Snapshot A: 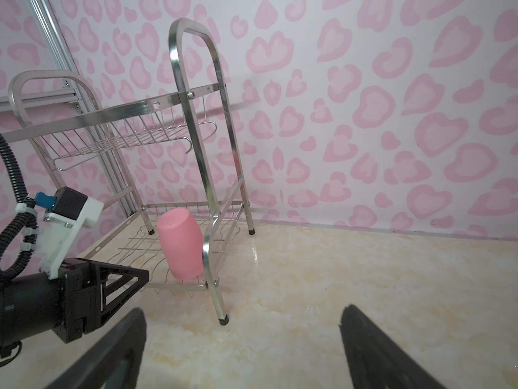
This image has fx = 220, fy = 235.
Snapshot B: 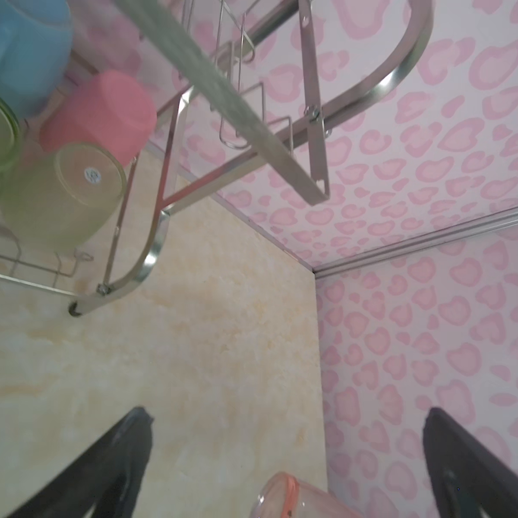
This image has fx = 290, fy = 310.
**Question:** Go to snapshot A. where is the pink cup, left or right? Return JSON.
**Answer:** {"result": "left"}

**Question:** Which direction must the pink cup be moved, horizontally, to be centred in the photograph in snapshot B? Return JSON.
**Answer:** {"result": "right"}

